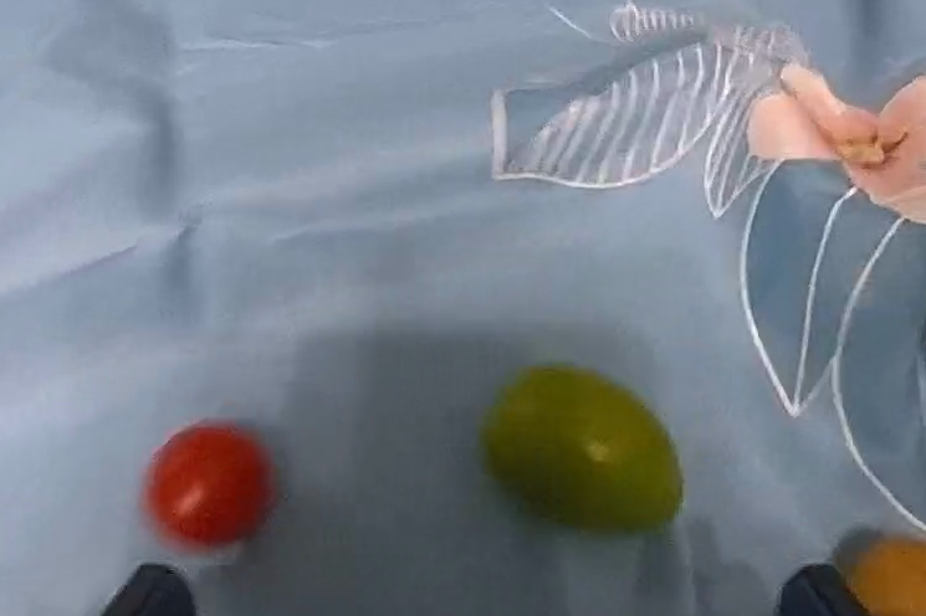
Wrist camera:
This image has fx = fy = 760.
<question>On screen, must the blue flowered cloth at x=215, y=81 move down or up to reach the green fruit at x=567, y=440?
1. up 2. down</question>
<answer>2</answer>
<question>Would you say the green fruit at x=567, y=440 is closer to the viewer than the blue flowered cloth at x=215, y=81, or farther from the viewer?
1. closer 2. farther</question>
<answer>1</answer>
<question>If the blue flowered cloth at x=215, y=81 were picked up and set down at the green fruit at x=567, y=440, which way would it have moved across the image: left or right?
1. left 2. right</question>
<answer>2</answer>
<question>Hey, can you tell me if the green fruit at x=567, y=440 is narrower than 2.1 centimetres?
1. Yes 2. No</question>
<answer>2</answer>
